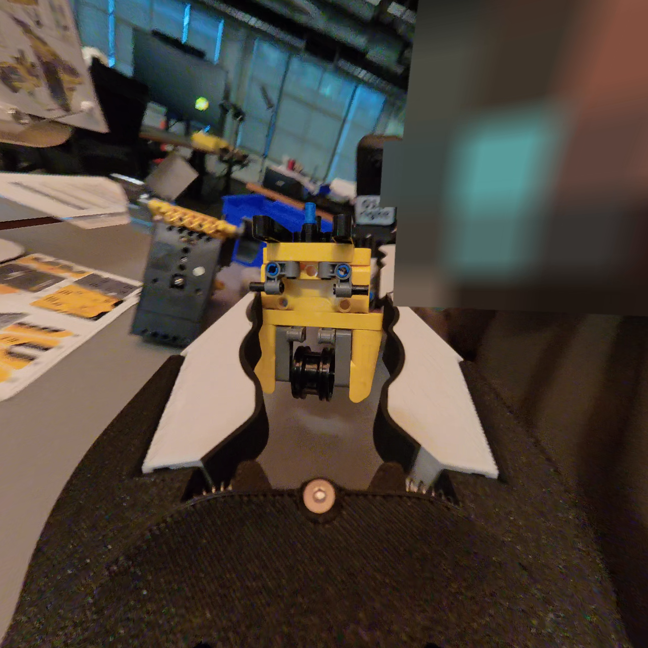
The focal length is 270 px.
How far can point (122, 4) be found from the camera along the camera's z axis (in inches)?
179.57

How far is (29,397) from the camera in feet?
0.59

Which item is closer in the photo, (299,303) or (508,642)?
(508,642)

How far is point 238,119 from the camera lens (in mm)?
3790

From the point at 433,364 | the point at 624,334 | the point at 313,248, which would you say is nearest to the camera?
the point at 433,364

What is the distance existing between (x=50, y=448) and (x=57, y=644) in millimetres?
178

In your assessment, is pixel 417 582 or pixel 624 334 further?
pixel 624 334

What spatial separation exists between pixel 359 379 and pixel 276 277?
0.06 m

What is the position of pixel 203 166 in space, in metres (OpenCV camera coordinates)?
(-1.620, -2.114, 3.650)

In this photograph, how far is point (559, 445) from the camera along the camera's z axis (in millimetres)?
224

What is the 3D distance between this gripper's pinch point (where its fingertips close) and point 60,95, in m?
0.34

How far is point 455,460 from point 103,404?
9.03 inches

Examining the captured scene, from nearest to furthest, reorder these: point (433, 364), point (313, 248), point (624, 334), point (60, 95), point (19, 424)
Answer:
point (433, 364) → point (313, 248) → point (19, 424) → point (624, 334) → point (60, 95)

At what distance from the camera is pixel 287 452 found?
0.21 metres

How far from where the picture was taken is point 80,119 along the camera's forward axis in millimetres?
282

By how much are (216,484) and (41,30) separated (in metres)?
0.42

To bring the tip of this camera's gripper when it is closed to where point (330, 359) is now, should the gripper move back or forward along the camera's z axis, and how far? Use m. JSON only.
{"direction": "back", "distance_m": 0.018}

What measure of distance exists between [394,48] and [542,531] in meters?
5.60

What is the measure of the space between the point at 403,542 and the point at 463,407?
41 mm

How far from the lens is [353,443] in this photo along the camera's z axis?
0.24m

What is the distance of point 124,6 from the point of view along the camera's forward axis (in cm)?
456.3

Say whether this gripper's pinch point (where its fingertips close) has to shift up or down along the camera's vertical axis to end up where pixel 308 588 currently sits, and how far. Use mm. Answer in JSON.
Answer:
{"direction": "down", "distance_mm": 54}

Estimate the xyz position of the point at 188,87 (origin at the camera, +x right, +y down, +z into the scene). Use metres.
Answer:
(-2.012, -3.505, 4.036)

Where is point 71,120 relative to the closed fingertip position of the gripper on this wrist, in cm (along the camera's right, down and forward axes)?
(-25.4, -19.0, 12.0)

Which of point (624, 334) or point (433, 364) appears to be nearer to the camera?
point (433, 364)

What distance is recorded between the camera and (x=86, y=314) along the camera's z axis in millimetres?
260

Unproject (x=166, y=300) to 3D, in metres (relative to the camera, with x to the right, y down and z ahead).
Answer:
(-0.141, -0.021, 0.242)
